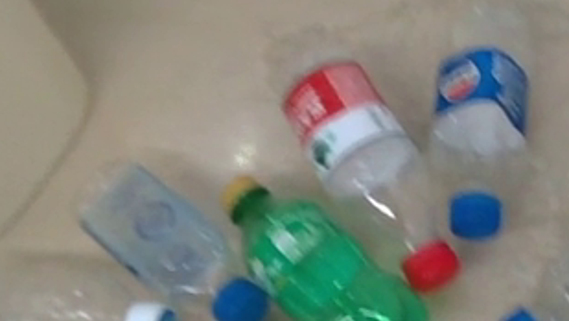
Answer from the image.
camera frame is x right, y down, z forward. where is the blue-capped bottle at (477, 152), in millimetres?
(108, -25, 429)
